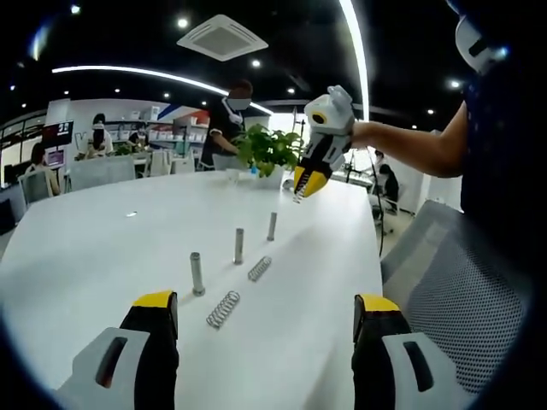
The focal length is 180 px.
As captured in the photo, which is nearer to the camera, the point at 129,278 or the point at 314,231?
the point at 129,278

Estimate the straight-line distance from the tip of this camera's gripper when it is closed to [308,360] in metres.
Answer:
0.090

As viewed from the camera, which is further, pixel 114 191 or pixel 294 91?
pixel 294 91

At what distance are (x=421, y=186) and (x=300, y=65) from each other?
425.0cm

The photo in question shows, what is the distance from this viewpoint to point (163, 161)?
2.352 meters

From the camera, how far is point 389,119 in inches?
143.90

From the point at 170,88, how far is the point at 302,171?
5342mm

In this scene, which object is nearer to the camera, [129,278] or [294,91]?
[129,278]

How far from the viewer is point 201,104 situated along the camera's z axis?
4297 mm

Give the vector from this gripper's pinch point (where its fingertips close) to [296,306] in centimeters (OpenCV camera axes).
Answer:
(2.9, 5.9, 8.6)

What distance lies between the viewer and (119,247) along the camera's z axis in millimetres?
243

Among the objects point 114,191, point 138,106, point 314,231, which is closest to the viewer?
point 314,231

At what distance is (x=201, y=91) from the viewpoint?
409.1cm

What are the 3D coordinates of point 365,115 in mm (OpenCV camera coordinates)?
(2506, -2515, 3773)

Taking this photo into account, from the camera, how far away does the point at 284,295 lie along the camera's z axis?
0.219 metres

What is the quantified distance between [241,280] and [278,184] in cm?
73.7

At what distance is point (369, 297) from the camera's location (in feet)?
0.293

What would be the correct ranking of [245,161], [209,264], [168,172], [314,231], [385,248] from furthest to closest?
[168,172], [385,248], [245,161], [314,231], [209,264]

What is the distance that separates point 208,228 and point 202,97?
537.9 cm

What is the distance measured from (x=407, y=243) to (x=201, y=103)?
5584 millimetres

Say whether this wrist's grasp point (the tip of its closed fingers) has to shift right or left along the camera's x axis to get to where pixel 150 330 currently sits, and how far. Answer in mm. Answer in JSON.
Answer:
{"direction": "left", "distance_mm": 57}

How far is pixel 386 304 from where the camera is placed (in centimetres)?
7.9

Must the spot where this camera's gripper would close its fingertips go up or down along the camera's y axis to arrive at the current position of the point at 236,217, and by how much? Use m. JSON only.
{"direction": "up", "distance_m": 0.044}

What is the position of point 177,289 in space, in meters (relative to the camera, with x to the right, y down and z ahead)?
(-0.119, 0.101, 0.196)

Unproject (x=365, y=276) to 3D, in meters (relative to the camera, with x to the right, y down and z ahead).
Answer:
(0.166, 0.112, 0.269)

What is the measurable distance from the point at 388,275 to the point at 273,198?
529 millimetres

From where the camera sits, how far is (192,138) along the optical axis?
13.658ft
